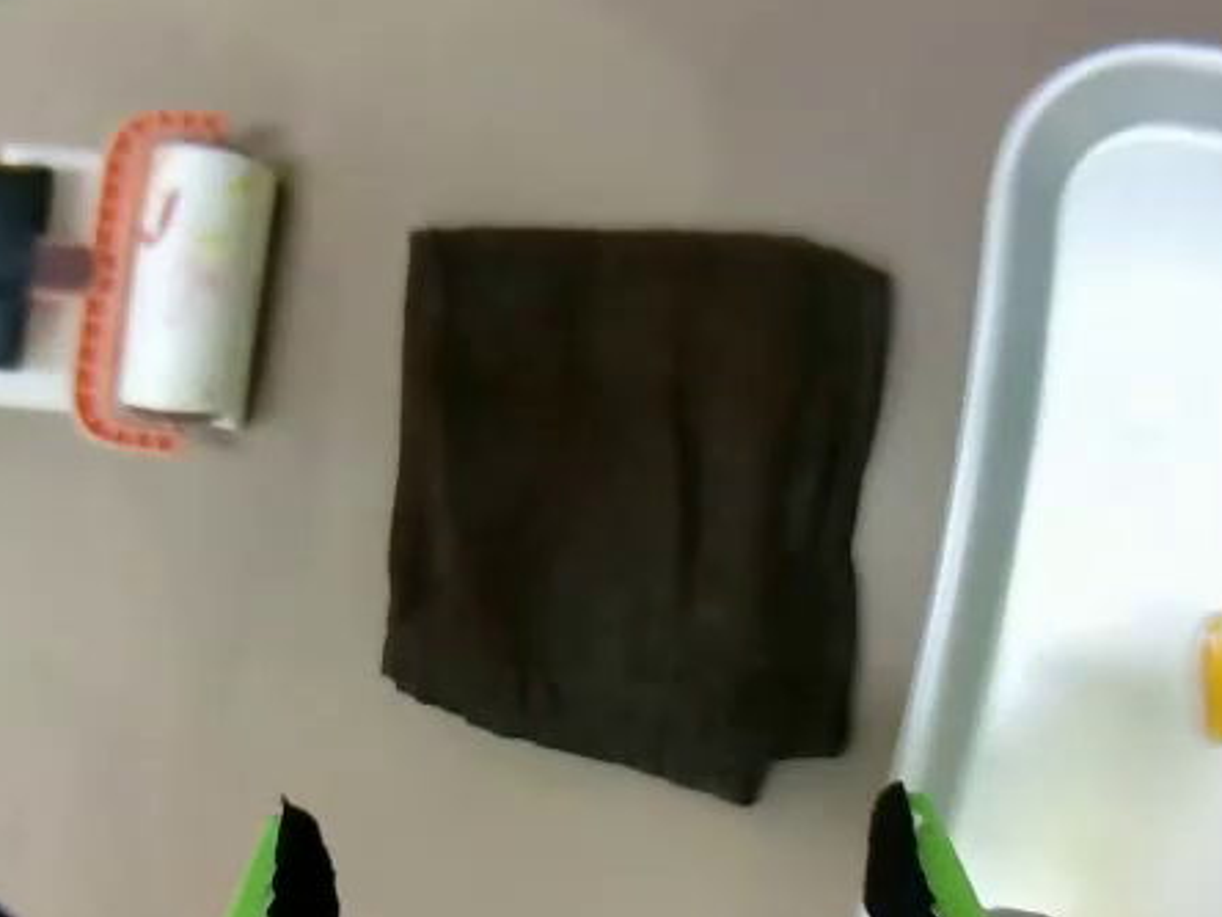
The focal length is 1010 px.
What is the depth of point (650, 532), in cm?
30.7
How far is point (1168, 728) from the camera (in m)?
0.235
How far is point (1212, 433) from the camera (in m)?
0.229
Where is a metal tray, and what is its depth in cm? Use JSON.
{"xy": [1204, 397], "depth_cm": 22.9}
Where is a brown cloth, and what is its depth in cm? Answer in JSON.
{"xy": [642, 408], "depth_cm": 30.9}
